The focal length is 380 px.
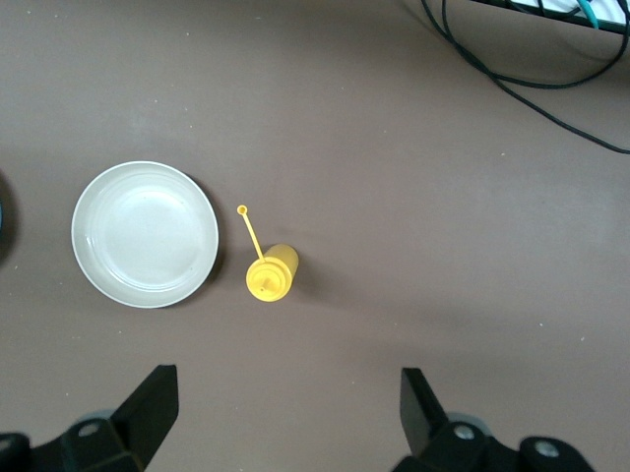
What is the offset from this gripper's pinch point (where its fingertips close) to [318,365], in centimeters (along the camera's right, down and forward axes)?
(1.2, 12.4, 38.4)

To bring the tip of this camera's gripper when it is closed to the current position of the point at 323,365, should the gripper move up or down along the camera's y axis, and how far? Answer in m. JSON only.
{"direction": "down", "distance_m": 0.124}

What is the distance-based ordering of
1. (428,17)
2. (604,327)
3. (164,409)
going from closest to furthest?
1. (164,409)
2. (428,17)
3. (604,327)

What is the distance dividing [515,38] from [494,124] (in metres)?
0.118

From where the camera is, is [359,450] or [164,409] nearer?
[164,409]

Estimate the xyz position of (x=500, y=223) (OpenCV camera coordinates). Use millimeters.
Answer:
(256, -19, 531)

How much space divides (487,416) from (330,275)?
31.2 centimetres

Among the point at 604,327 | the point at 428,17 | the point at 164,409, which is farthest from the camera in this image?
the point at 604,327

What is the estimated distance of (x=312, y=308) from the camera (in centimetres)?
54.0

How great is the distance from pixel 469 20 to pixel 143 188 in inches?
19.64

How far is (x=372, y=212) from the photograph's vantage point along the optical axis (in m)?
0.529

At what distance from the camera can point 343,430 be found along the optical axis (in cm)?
55.5

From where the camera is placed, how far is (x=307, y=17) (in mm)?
510

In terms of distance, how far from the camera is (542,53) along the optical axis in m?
0.514

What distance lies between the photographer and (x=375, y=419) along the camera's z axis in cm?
55.4

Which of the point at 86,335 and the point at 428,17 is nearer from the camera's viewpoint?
the point at 428,17

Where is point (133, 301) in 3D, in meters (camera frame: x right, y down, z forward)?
(-0.251, 0.087, 0.518)

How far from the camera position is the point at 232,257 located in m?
0.535

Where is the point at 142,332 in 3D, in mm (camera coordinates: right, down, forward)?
(-251, 137, 544)

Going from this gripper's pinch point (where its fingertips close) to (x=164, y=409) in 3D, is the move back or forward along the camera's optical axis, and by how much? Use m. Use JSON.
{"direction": "back", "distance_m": 0.026}

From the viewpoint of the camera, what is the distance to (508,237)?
1.748ft

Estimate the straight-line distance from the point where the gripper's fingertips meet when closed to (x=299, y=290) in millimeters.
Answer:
375

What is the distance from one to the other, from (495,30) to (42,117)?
63.1 cm

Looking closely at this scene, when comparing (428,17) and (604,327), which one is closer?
(428,17)

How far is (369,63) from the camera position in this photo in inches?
20.25

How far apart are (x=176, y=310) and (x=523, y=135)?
543 millimetres

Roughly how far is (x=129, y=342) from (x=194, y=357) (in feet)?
0.315
